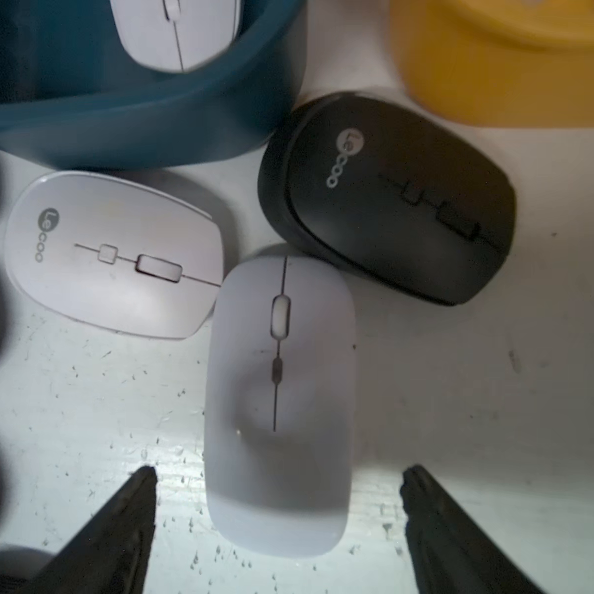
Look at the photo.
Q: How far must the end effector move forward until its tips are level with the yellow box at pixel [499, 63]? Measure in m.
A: 0.048 meters
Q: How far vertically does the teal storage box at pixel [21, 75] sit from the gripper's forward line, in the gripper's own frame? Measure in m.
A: Up: 0.104 meters
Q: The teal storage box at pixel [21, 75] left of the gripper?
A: Yes
